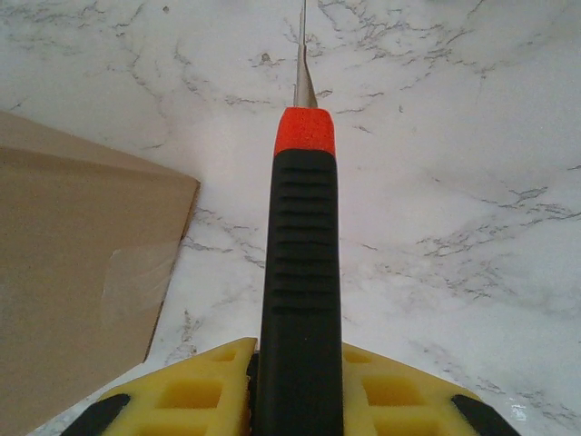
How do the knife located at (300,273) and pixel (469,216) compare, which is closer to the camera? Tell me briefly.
the knife located at (300,273)

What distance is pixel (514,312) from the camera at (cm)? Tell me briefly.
19.5 cm from the camera.

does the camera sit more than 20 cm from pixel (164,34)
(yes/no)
yes

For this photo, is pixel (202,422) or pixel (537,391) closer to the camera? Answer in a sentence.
It's pixel (202,422).

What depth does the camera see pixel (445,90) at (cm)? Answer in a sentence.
Pixel (445,90) sits about 20.3 cm away.

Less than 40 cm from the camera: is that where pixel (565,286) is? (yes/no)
yes

